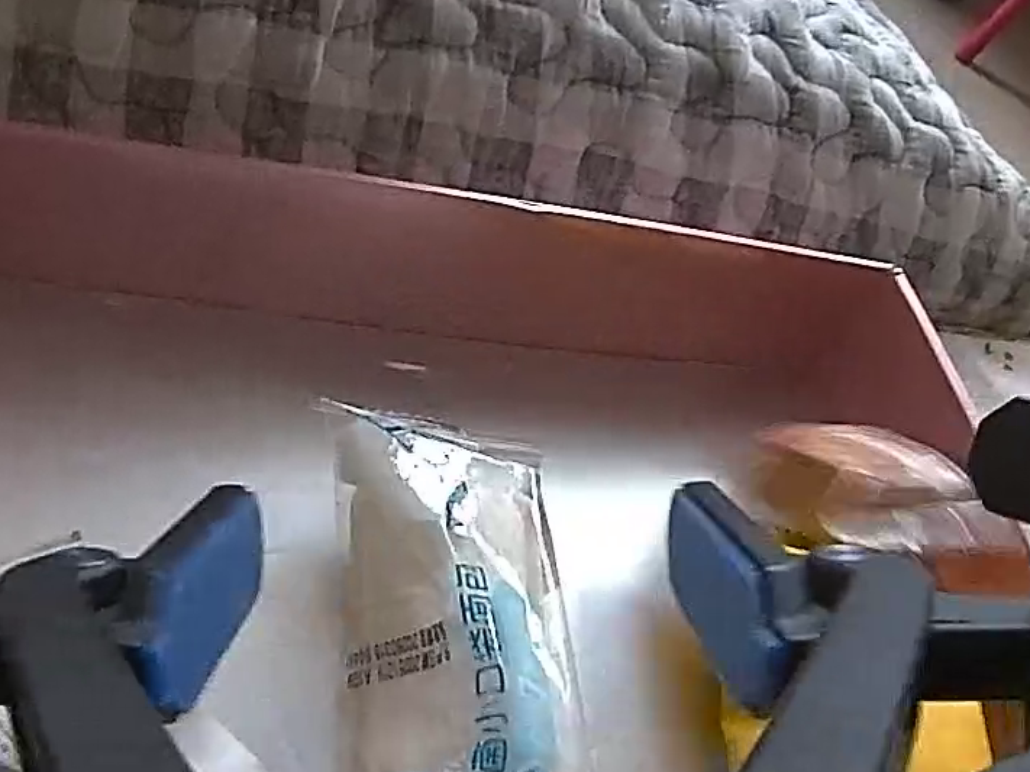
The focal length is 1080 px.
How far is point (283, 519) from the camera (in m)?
0.22
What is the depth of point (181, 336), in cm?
24.6
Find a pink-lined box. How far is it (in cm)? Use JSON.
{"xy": [74, 332], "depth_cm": 23.7}
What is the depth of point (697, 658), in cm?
22.7
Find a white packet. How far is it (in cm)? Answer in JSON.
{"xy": [459, 678], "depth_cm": 18.1}
